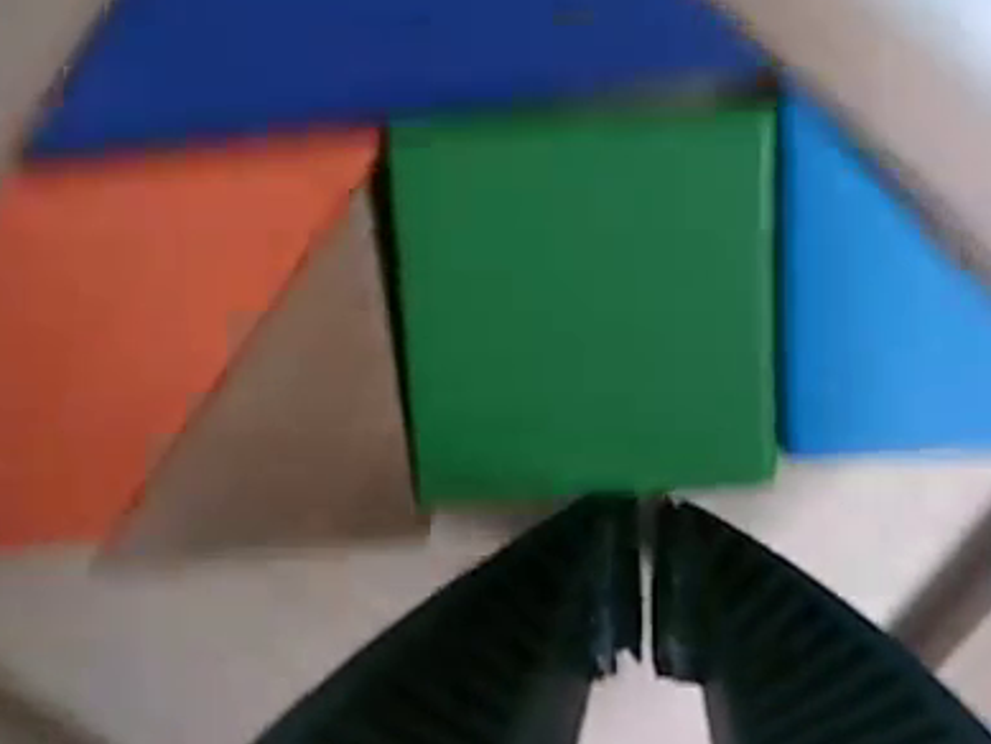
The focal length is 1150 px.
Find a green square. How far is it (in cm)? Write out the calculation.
Pixel: (582, 250)
Edge pixels: (580, 113), (596, 490)
Span in the image = √((596 - 580)² + (490 - 113)²) = 377 px
Physical span ≈ 4.1 cm
Depth = focal length × physical span / span in the image = 1150 × 4.1 / 377 = 12.5 cm
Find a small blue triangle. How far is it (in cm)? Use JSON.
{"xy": [905, 360], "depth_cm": 12.6}
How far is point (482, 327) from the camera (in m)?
0.125
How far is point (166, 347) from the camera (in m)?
0.126
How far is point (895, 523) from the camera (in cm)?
13.6
